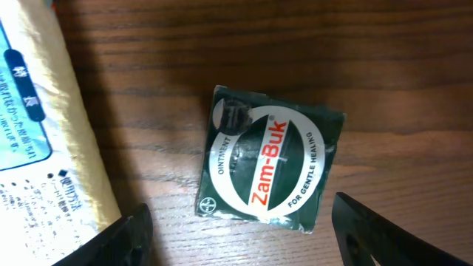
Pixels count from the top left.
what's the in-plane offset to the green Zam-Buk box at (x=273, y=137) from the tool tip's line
right: 18 millimeters / up: 23 millimeters

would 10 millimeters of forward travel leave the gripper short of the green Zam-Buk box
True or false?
true

